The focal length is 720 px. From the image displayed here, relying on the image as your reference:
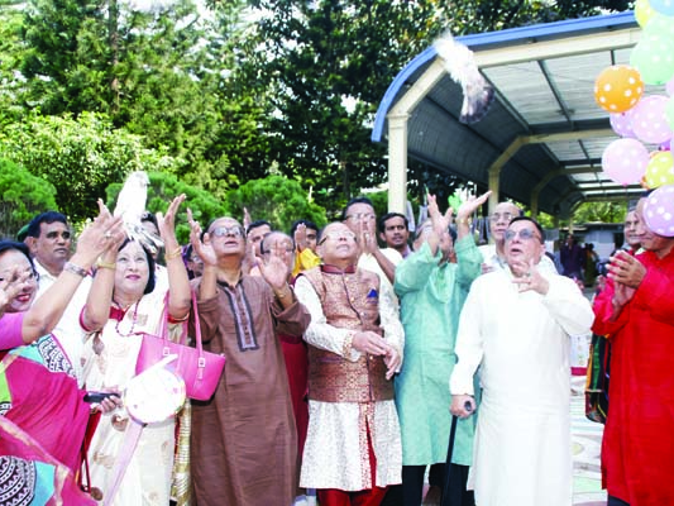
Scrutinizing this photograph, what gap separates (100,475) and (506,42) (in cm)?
760

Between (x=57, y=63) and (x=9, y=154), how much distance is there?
5631mm

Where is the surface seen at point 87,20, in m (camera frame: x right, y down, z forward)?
(-7.29, -6.79, 20.98)

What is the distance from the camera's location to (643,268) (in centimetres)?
332

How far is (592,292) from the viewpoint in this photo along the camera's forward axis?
20.5m

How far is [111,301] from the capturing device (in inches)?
135

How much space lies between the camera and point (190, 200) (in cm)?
1284

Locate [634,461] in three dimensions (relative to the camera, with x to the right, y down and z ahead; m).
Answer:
(1.43, 1.00, 3.43)

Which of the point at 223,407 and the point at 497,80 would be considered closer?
the point at 223,407

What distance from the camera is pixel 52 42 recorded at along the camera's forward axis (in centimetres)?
2082

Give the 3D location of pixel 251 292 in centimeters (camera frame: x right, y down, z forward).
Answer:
(-47, 22, 394)

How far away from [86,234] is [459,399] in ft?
6.46

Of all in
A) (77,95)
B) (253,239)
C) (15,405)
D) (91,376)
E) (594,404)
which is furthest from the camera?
(77,95)

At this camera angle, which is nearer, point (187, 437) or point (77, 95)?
point (187, 437)

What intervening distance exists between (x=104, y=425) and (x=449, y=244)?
2.11 meters

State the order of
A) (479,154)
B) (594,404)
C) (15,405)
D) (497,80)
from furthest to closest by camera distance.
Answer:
(479,154), (497,80), (594,404), (15,405)

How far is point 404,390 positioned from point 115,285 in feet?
5.93

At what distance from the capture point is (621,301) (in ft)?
11.4

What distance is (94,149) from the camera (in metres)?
16.7

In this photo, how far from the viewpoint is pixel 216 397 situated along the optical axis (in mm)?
3736

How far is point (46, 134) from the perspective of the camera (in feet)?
53.0

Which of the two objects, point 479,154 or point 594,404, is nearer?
point 594,404

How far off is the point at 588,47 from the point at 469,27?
11994 millimetres
